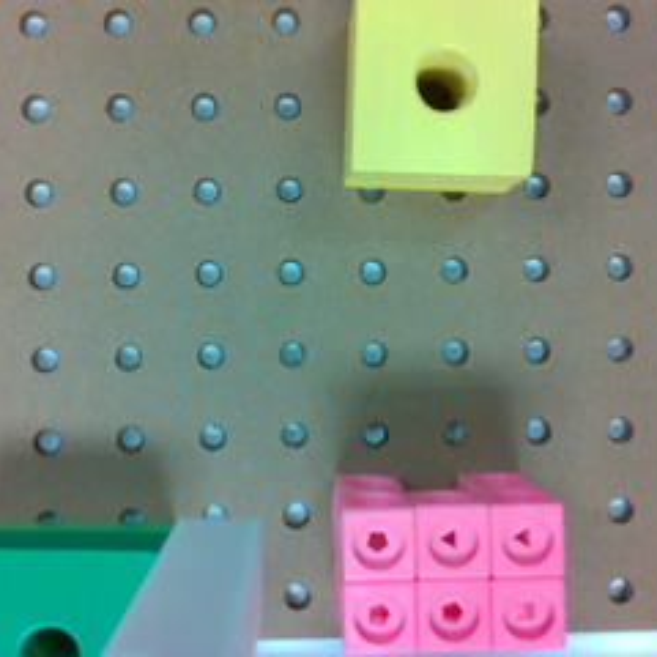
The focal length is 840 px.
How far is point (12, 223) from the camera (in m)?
0.256
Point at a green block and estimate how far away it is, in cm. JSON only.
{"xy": [36, 589], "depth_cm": 23.0}
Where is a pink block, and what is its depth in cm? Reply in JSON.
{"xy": [526, 606], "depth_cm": 22.6}
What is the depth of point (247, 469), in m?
0.260
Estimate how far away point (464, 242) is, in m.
0.259
